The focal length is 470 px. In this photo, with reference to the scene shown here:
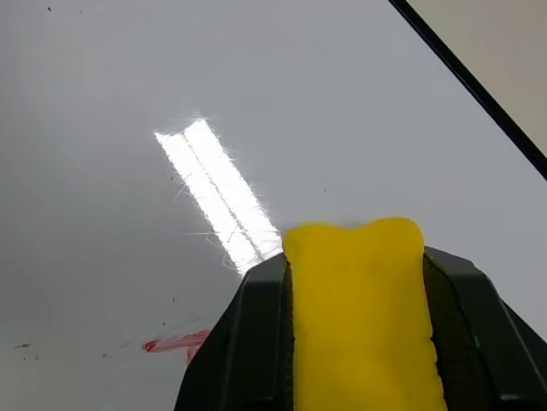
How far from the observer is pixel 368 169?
4.73 inches

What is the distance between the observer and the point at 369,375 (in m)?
0.08

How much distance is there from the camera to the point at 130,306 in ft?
0.36

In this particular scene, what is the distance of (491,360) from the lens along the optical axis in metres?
0.06

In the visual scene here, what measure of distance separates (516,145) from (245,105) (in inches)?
2.87

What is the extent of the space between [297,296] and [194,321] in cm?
3.1

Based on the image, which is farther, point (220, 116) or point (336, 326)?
point (220, 116)

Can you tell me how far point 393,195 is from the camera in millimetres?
116

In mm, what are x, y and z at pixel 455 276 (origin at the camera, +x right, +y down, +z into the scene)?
(31, 12, 77)

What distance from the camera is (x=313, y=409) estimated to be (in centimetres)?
7.4

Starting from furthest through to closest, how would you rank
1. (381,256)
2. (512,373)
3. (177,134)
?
1. (177,134)
2. (381,256)
3. (512,373)

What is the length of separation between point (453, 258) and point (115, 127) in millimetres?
92

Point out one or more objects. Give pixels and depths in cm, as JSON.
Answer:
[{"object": "eraser", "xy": [363, 347], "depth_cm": 8.0}]

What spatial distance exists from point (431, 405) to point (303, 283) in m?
0.03

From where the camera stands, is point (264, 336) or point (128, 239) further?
point (128, 239)

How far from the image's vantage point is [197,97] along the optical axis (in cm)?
13.2

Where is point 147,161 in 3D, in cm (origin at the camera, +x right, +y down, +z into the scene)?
(-3.2, -1.1, 12.5)

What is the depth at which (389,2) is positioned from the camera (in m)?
0.14
